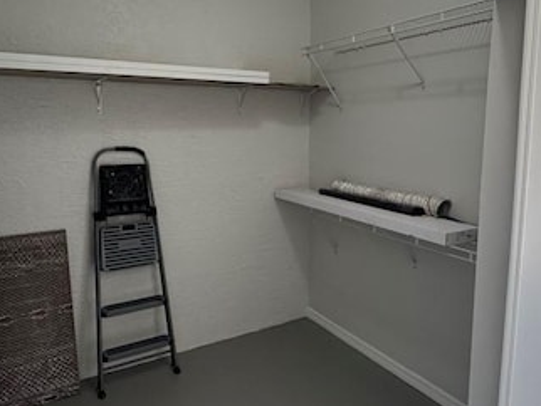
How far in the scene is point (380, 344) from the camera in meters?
2.90

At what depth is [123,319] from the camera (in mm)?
2875

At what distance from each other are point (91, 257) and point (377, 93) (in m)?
2.02

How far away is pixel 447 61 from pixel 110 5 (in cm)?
190

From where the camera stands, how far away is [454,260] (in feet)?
7.65

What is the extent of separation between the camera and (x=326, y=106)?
3108 mm

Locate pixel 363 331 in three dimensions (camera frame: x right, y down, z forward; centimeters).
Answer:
(65, 88, 303)

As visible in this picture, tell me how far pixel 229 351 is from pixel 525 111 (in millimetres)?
2421

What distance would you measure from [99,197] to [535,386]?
7.68 feet

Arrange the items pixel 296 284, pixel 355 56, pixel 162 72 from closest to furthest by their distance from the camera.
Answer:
pixel 162 72
pixel 355 56
pixel 296 284

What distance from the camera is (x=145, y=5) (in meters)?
2.60

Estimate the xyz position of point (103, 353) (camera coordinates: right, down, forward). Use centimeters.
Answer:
(-99, 90, 271)

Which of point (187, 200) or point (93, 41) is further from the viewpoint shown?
point (187, 200)

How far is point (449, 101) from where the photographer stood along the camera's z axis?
2.23 metres

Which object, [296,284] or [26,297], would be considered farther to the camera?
[296,284]

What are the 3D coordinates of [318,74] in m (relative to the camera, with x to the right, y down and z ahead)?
(0.36, -0.94, 3.14)

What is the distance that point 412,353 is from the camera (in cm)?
266

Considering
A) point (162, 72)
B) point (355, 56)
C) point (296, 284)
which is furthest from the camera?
point (296, 284)

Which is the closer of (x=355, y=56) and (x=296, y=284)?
(x=355, y=56)

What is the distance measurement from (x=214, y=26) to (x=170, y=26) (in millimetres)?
293

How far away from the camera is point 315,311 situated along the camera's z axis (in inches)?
137

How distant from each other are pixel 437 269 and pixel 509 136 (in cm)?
122

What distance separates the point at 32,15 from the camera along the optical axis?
7.67 ft
